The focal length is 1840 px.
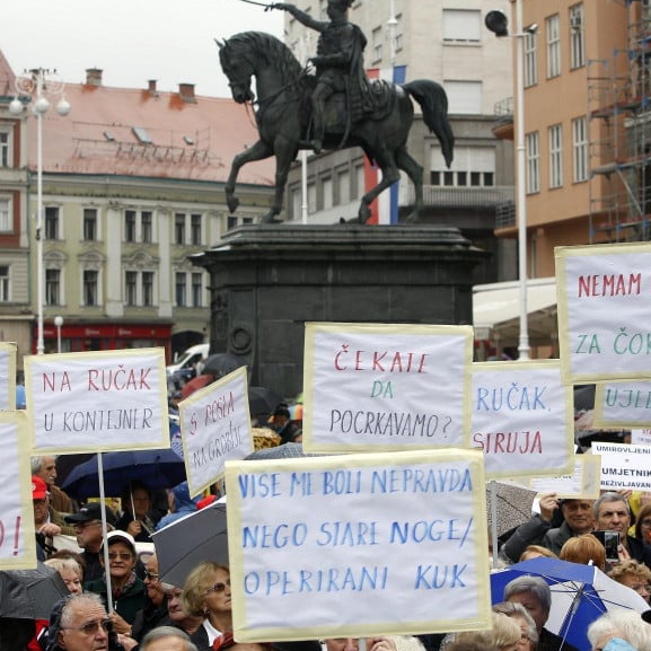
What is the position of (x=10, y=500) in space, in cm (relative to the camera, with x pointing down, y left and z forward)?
(70, 126, 739)

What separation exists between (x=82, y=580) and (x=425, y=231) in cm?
1868

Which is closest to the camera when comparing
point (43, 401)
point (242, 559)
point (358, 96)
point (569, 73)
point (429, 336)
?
point (242, 559)

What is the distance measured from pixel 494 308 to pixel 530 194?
7851mm

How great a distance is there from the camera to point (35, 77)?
48.4m

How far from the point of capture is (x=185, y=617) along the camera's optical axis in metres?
8.03

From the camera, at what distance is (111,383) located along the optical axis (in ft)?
34.4

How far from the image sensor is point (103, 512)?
357 inches

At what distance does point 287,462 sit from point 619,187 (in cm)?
4279

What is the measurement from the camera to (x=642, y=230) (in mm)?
44475

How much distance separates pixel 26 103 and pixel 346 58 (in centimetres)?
5508

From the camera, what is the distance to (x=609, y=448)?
11804 mm

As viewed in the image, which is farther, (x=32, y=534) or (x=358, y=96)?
(x=358, y=96)

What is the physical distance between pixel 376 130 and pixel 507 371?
680 inches

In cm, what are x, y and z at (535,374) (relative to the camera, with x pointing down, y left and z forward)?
(27, -116, 1018)

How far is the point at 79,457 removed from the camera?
1498 cm

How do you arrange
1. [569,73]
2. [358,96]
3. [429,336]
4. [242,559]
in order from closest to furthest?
[242,559] < [429,336] < [358,96] < [569,73]

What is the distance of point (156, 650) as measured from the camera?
6.49 metres

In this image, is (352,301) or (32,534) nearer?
(32,534)

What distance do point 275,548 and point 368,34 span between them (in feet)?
214

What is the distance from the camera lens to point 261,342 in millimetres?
27015

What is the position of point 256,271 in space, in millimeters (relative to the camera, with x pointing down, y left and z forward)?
(-798, 1015, 27157)

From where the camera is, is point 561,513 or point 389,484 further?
point 561,513
